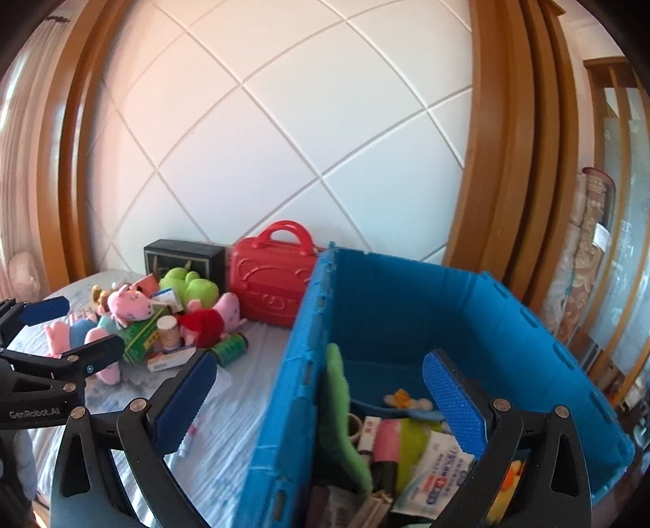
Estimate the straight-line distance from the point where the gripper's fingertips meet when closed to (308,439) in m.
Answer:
0.091

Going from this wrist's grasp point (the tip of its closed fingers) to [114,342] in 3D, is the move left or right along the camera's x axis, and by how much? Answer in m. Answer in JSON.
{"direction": "left", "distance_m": 0.138}

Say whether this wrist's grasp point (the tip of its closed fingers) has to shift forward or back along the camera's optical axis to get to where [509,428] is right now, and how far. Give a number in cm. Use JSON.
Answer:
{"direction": "back", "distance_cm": 7.7}

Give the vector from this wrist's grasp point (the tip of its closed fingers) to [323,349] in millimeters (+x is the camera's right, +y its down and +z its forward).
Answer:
(2, 39, 126)

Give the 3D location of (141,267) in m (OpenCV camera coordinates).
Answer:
(-0.748, -0.045, 0.859)

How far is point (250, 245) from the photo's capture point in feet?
2.183

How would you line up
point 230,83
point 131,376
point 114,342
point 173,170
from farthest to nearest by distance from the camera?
point 173,170
point 230,83
point 131,376
point 114,342

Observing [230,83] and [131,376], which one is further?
[230,83]

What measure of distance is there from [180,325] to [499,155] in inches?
39.69

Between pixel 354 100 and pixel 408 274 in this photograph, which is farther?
pixel 354 100

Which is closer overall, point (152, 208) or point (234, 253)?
point (234, 253)

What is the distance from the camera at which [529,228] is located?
0.589 m

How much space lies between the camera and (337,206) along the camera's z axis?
753 mm

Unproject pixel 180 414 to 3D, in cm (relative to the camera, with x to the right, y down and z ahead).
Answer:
(-5.3, 5.2, 7.3)

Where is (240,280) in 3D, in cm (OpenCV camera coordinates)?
(-22.1, 0.8, 67.4)

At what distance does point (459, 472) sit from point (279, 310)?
590mm

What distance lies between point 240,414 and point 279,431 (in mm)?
374

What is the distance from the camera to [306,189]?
0.737m

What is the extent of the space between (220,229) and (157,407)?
80.8 cm

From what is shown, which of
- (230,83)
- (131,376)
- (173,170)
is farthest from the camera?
(173,170)

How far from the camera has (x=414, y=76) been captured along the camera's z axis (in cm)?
56.2

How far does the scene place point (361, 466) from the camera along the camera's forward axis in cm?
17.2

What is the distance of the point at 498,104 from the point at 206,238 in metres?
1.071

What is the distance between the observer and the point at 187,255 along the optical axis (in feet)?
2.278

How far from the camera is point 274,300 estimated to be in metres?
0.684

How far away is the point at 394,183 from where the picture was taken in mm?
715

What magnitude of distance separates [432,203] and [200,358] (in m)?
0.806
